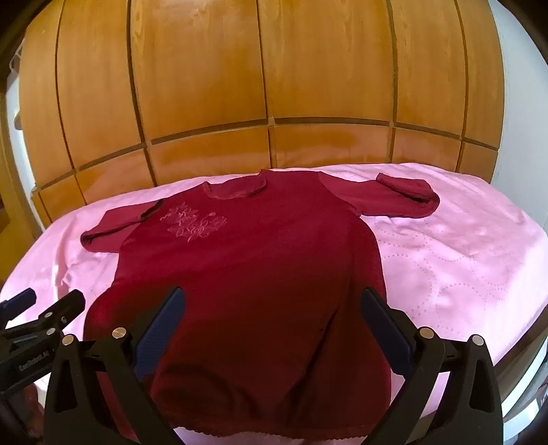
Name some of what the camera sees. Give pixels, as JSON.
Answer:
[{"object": "hem", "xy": [259, 423]}, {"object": "bedspread", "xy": [463, 261]}]

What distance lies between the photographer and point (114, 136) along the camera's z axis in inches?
19.25

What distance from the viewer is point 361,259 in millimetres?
232

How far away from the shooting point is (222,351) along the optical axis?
160 millimetres

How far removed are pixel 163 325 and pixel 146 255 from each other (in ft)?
0.807

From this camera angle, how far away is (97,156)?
20.04 inches

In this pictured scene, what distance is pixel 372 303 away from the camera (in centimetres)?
9.4

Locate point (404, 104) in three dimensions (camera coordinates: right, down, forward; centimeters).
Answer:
(40.0, -36.9, 49.0)

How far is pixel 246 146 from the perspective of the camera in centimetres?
56.6

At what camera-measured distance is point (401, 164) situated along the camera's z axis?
0.574 m

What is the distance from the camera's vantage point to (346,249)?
10.03 inches

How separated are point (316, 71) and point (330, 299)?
541 mm

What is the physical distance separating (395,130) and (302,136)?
0.997 ft

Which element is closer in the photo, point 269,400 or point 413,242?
point 269,400

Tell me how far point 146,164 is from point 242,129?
1.056ft

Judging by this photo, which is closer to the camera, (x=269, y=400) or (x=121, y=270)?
(x=269, y=400)

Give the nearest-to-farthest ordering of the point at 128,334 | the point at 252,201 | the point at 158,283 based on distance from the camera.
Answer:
the point at 128,334 < the point at 158,283 < the point at 252,201

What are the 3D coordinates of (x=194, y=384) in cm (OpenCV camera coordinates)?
(-6.7, 13.4, 13.0)
